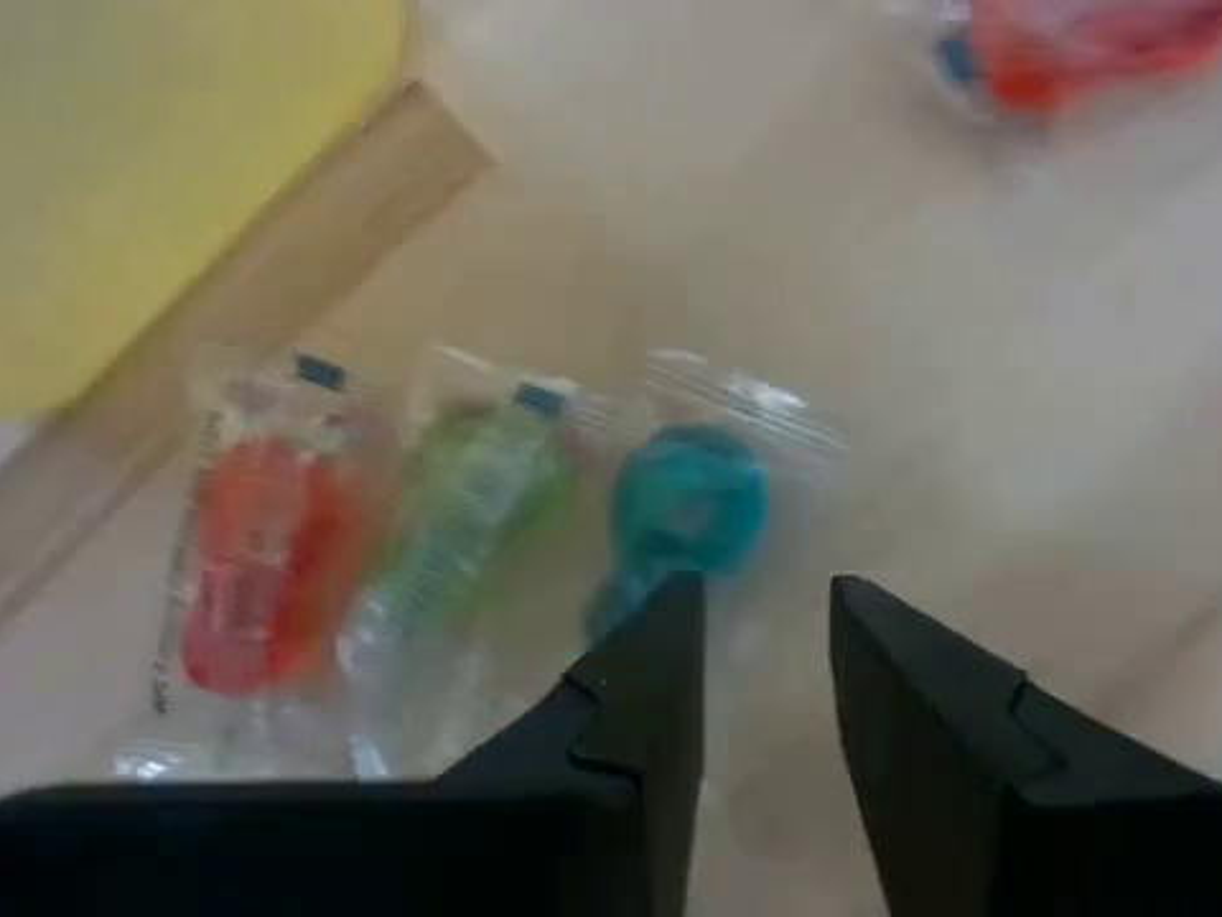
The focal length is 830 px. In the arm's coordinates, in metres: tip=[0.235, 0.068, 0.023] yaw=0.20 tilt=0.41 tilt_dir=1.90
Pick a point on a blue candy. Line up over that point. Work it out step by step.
Blue candy: at (688, 503)
Spot straight below the gripper: (765, 587)
Error right in the image ≈ -0.013 m
Error up in the image ≈ 0.014 m
Image right, in the arm's axes = (cos(yaw), sin(yaw)) = (cos(0.20), sin(0.20)) = (0.980, 0.199)
Image up, in the arm's axes = (-sin(yaw), cos(yaw)) = (-0.199, 0.980)
Move = error right × image right + error up × image up = -0.013 × (0.980, 0.199) + 0.014 × (-0.199, 0.980) = (-0.016, 0.011) m
New position = tip + move = (0.235, 0.068) + (-0.016, 0.011) = (0.219, 0.079) m
Distance to move = √((-0.016)² + 0.011²) = 0.019 m
Already lined up (within 0.02 m)? 0.019 < 0.02, so yes
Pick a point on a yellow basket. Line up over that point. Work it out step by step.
Yellow basket: at (103, 179)
Spot straight below the gripper: (765, 587)
Error right in the image ≈ -0.094 m
Error up in the image ≈ 0.061 m
Image right, in the arm's axes = (cos(yaw), sin(yaw)) = (cos(0.20), sin(0.20)) = (0.980, 0.199)
Image up, in the arm's axes = (-sin(yaw), cos(yaw)) = (-0.199, 0.980)
Move = error right × image right + error up × image up = -0.094 × (0.980, 0.199) + 0.061 × (-0.199, 0.980) = (-0.104, 0.041) m
New position = tip + move = (0.235, 0.068) + (-0.104, 0.041) = (0.131, 0.109) m
Distance to move = √((-0.104)² + 0.041²) = 0.112 m
Already lined up (within 0.02 m)? 0.112 ≥ 0.02, so no
